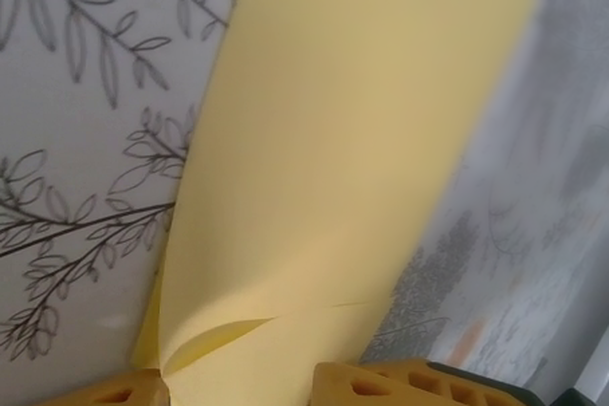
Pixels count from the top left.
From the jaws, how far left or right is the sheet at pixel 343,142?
2.1 centimeters right
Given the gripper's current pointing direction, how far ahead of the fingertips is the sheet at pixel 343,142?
3.4 centimeters
